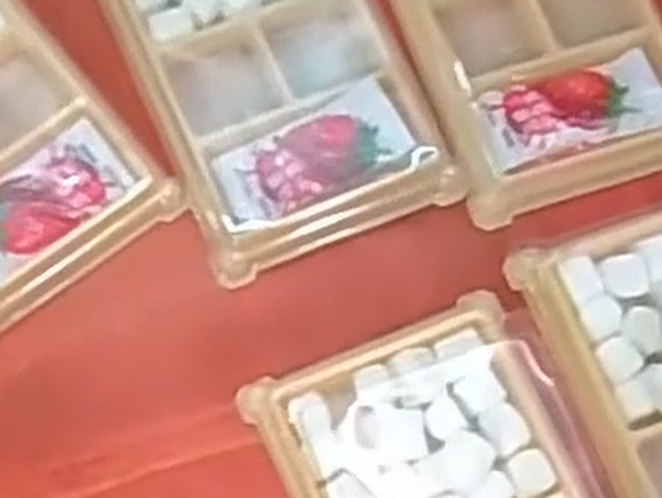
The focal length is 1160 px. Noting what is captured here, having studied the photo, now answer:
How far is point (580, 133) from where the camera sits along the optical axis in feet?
1.171

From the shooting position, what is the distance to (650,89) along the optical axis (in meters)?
0.366

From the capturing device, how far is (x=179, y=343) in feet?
1.110

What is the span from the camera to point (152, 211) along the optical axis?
0.349 metres

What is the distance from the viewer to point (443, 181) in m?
0.358

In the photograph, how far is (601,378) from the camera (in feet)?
1.085

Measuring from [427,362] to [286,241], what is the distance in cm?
5.6

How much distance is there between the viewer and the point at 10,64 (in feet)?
1.189

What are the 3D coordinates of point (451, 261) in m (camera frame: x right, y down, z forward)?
(0.036, 0.004, 0.356)

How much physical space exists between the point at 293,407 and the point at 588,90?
0.135 metres

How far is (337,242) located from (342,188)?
17mm

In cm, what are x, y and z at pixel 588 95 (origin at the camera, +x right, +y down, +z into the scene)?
(7.8, -4.6, 36.4)

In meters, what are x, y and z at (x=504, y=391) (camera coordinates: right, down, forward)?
(0.049, 0.040, 0.329)

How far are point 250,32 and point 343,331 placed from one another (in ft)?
0.325

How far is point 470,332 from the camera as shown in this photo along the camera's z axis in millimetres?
335

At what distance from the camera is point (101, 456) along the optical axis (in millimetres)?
323

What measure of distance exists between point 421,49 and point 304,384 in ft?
0.382
